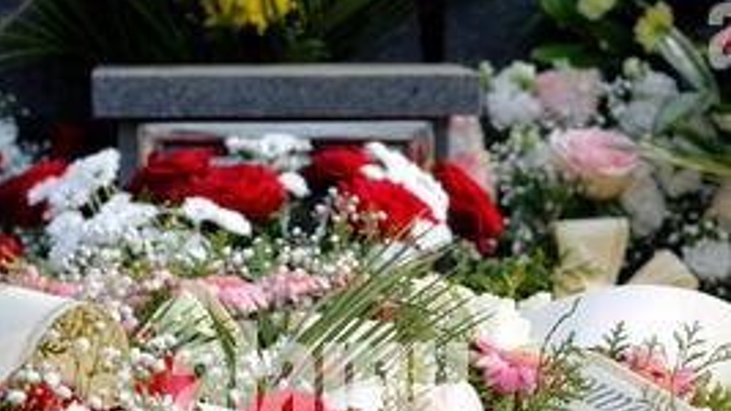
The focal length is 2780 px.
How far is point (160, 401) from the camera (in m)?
1.315
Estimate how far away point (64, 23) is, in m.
2.583
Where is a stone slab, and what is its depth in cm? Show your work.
Position in the image: (286, 91)
Edges: (94, 94), (477, 91)
Size in the image = sqrt((477 - 94)^2 + (94 - 91)^2) = 383 px
Actual size ≈ 32.5 cm
Distance from the camera = focal length * actual size / size in the image = 2780 * 32.5 / 383 = 235.9 cm
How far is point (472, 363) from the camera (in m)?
1.466
